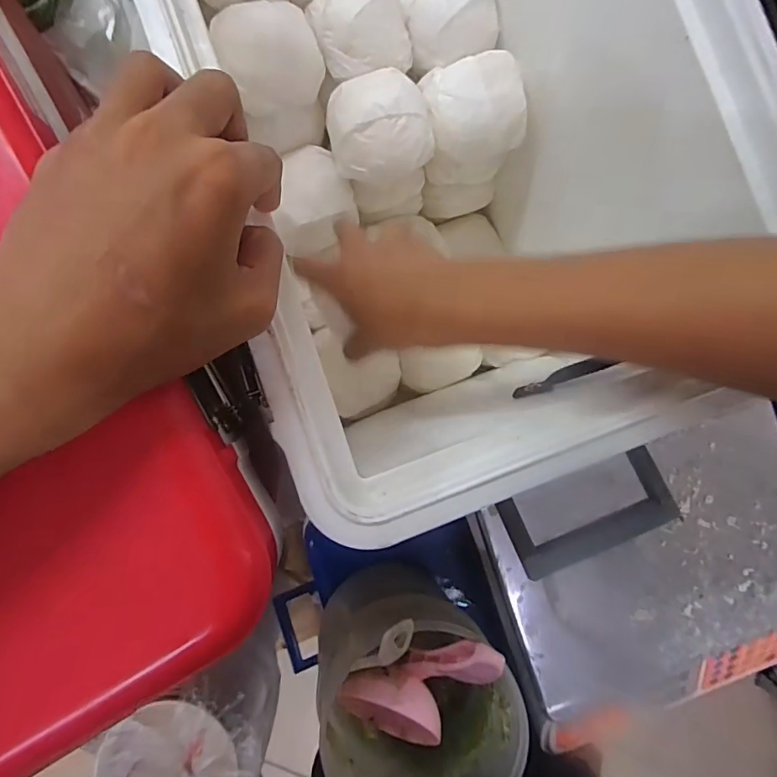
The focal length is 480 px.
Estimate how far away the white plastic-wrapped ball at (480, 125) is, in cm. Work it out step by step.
Opposite edges: (475, 54), (475, 184)
True size ~ 11.5 cm
Size in pixels = 184 - 54 = 130 px
Depth = focal length * true size / size in pixels = 480 * 11.5 / 130 = 42.5 cm
